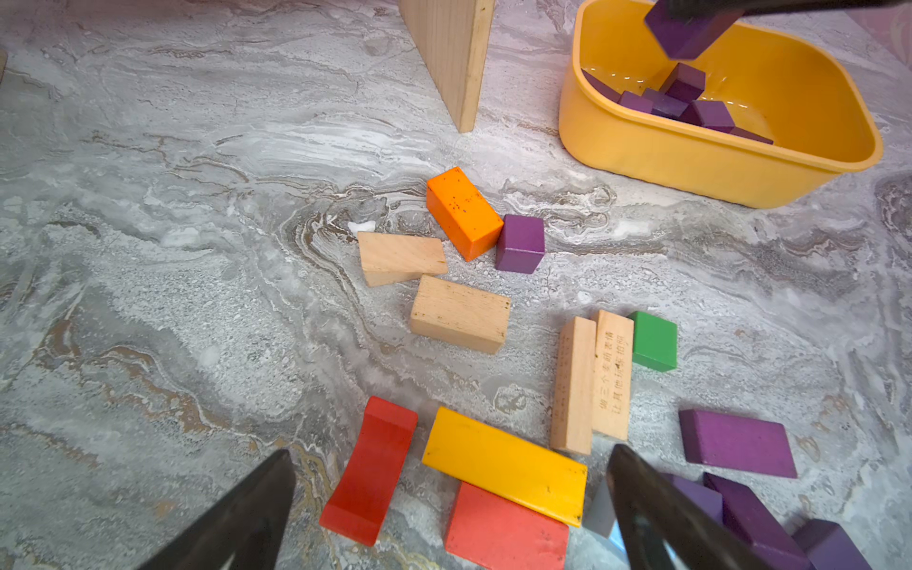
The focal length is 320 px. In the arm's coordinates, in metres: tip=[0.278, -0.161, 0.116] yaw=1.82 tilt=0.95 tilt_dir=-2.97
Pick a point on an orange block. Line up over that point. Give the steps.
Orange block: at (464, 212)
Going straight down, the gripper lands at: (433, 458)
Error right in the image ≈ 0.018 m
Error up in the image ≈ 0.147 m
Image right, in the arm's axes = (cos(yaw), sin(yaw)) = (cos(1.82), sin(1.82)) = (-0.247, 0.969)
Image up, in the arm's axes = (-sin(yaw), cos(yaw)) = (-0.969, -0.247)
Move = error right × image right + error up × image up = 0.018 × (-0.247, 0.969) + 0.147 × (-0.969, -0.247) = (-0.147, -0.019) m
Target = tip + move = (0.278, -0.161) + (-0.147, -0.019) = (0.131, -0.180) m
Distance to move = √((-0.147)² + (-0.019)²) = 0.148 m
Lined up before moving (within 0.02 m)? 0.148 ≥ 0.02, so no
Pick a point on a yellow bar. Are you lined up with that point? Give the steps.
Yellow bar: at (504, 466)
Going straight down, the gripper lands at: (433, 458)
Error right in the image ≈ 0.039 m
Error up in the image ≈ -0.004 m
Image right, in the arm's axes = (cos(yaw), sin(yaw)) = (cos(1.82), sin(1.82)) = (-0.247, 0.969)
Image up, in the arm's axes = (-sin(yaw), cos(yaw)) = (-0.969, -0.247)
Move = error right × image right + error up × image up = 0.039 × (-0.247, 0.969) + (-0.004) × (-0.969, -0.247) = (-0.006, 0.039) m
Target = tip + move = (0.278, -0.161) + (-0.006, 0.039) = (0.272, -0.122) m
Distance to move = √((-0.006)² + 0.039²) = 0.039 m
Lined up (within 0.02 m)? 0.039 ≥ 0.02, so no
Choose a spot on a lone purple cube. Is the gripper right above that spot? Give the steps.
Lone purple cube: at (520, 243)
Going straight down, the gripper lands at: (433, 458)
Error right in the image ≈ 0.056 m
Error up in the image ≈ 0.124 m
Image right, in the arm's axes = (cos(yaw), sin(yaw)) = (cos(1.82), sin(1.82)) = (-0.247, 0.969)
Image up, in the arm's axes = (-sin(yaw), cos(yaw)) = (-0.969, -0.247)
Move = error right × image right + error up × image up = 0.056 × (-0.247, 0.969) + 0.124 × (-0.969, -0.247) = (-0.134, 0.024) m
Target = tip + move = (0.278, -0.161) + (-0.134, 0.024) = (0.144, -0.137) m
Distance to move = √((-0.134)² + 0.024²) = 0.136 m
Lined up (within 0.02 m)? 0.136 ≥ 0.02, so no
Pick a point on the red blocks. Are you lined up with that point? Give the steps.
Red blocks: at (370, 474)
Going straight down, the gripper lands at: (433, 458)
Error right in the image ≈ -0.034 m
Error up in the image ≈ -0.008 m
Image right, in the arm's axes = (cos(yaw), sin(yaw)) = (cos(1.82), sin(1.82)) = (-0.247, 0.969)
Image up, in the arm's axes = (-sin(yaw), cos(yaw)) = (-0.969, -0.247)
Move = error right × image right + error up × image up = -0.034 × (-0.247, 0.969) + (-0.008) × (-0.969, -0.247) = (0.016, -0.031) m
Target = tip + move = (0.278, -0.161) + (0.016, -0.031) = (0.294, -0.192) m
Distance to move = √(0.016² + (-0.031)²) = 0.035 m
Lined up (within 0.02 m)? 0.035 ≥ 0.02, so no
